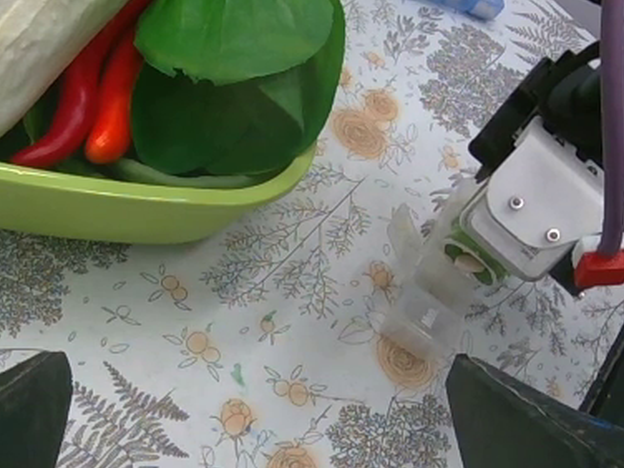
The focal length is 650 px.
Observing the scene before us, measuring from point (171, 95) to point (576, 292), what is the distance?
0.199 m

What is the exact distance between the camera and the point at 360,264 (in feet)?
1.352

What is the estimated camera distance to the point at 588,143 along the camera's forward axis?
0.311 meters

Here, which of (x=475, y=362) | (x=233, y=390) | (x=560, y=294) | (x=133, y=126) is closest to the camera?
(x=475, y=362)

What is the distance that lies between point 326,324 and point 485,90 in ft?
0.977

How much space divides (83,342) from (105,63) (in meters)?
0.136

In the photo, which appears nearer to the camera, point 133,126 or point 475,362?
point 475,362

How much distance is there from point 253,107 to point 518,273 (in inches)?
5.34

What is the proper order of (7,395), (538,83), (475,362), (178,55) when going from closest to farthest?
(7,395) < (475,362) < (178,55) < (538,83)

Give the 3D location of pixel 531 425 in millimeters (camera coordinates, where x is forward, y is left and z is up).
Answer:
(106, -36, -31)

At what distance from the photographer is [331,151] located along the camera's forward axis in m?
0.455

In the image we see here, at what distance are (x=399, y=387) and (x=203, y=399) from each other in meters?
0.118

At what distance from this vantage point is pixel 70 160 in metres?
0.297

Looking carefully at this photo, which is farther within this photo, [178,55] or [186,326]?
[186,326]

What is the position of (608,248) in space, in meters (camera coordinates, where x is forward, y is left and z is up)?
(0.248, -0.109, -0.006)

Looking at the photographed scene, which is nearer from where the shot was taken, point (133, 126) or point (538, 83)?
point (133, 126)

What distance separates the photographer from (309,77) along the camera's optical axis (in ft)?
1.030

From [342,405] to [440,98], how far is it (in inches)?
11.43

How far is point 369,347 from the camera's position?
0.381 m

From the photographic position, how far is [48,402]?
0.428ft

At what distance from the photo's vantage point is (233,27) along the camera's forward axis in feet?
0.960

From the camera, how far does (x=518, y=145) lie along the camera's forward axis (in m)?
0.277

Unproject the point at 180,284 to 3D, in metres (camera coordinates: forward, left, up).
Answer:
(0.350, 0.072, -0.028)
